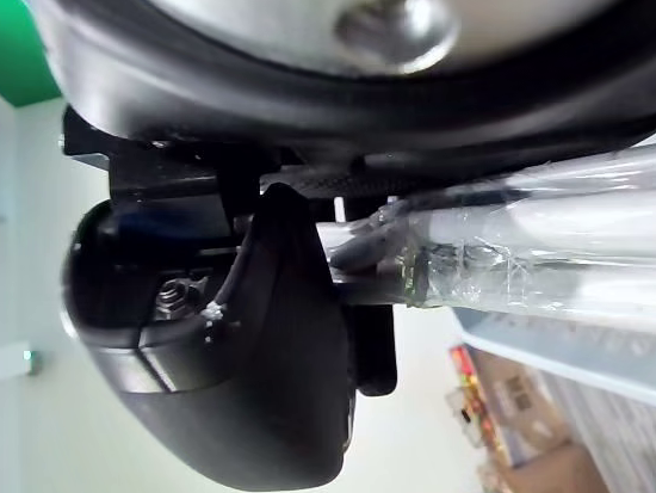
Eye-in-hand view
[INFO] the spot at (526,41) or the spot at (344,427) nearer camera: the spot at (526,41)
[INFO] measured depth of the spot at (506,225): 6 cm
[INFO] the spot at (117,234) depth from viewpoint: 7 cm
